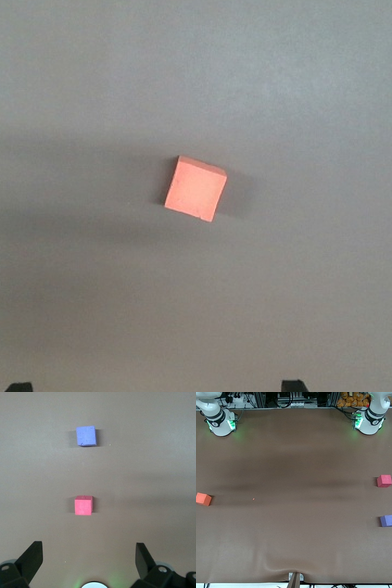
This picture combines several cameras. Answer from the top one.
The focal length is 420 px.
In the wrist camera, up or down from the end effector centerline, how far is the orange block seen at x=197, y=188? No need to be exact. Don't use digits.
Eight centimetres up.
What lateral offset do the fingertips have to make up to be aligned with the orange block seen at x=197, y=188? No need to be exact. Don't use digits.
Three centimetres right.
